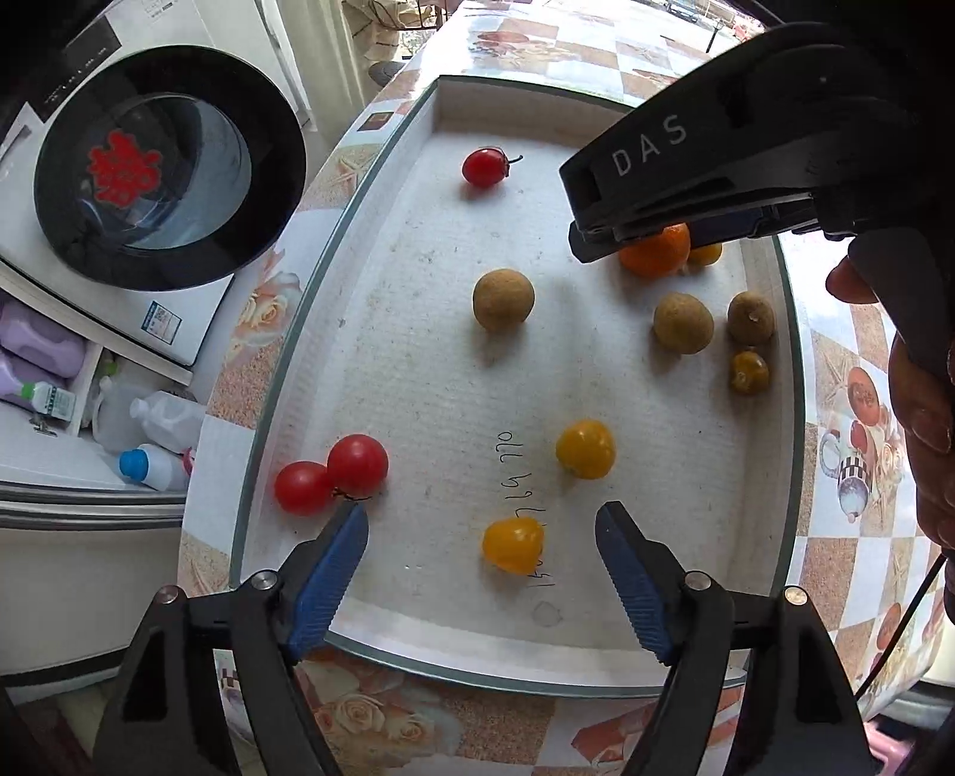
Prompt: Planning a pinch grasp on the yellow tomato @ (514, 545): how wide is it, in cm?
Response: 2.1 centimeters

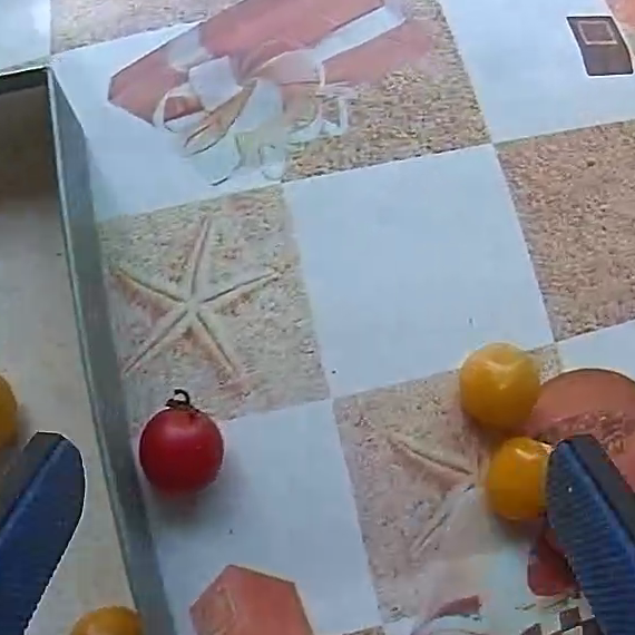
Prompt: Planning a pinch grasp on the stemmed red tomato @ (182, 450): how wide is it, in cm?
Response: 2.2 centimeters

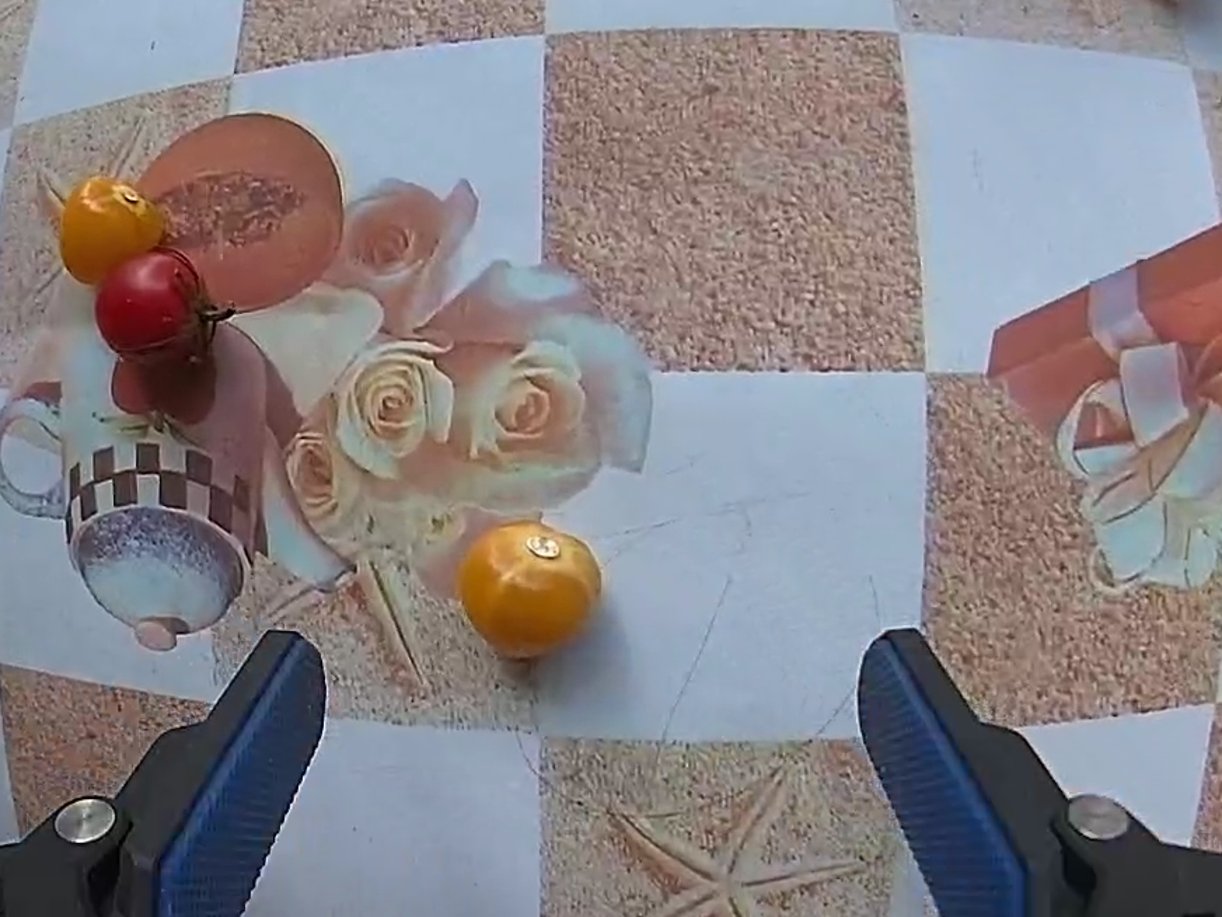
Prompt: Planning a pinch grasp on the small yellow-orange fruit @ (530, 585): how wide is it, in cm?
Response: 2.2 centimeters

